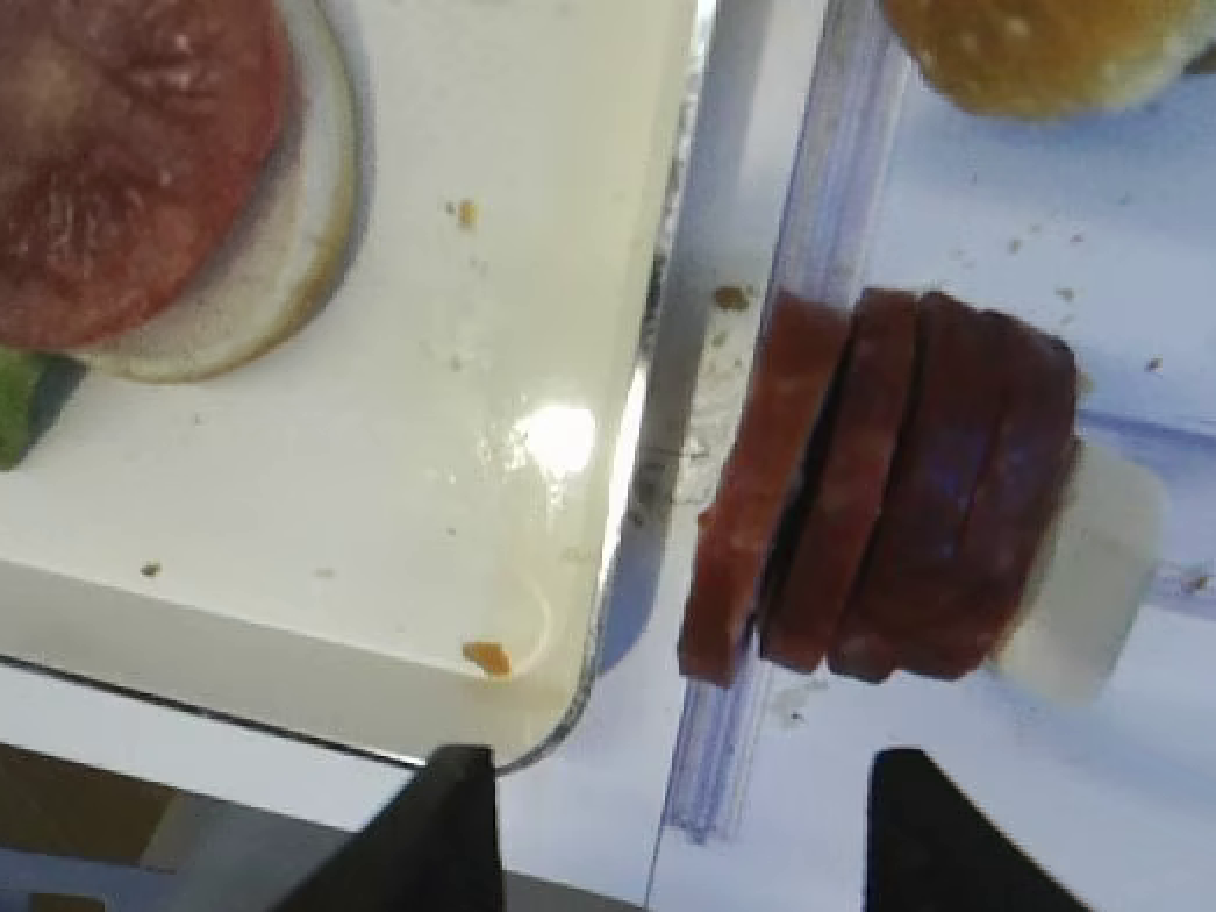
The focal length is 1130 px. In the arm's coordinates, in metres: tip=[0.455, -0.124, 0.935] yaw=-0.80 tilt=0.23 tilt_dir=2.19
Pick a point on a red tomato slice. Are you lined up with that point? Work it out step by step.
Red tomato slice: pixel (108, 129)
Spot straight below the gripper: (755, 641)
Offset right in the image ≈ -0.120 m
Offset up in the image ≈ 0.066 m
Image right, in the arm's axes = (cos(yaw), sin(yaw)) = (cos(-0.80), sin(-0.80)) = (0.697, -0.717)
Image up, in the arm's axes = (-sin(yaw), cos(yaw)) = (0.717, 0.697)
Move = offset right · image right + offset up · image up = -0.120 · (0.697, -0.717) + 0.066 · (0.717, 0.697) = (-0.036, 0.132) m
Target = tip + move = (0.455, -0.124) + (-0.036, 0.132) = (0.419, 0.008) m
Distance to move = √((-0.036)² + 0.132²) = 0.137 m
Lined up (within 0.02 m)? 0.137 ≥ 0.02, so no
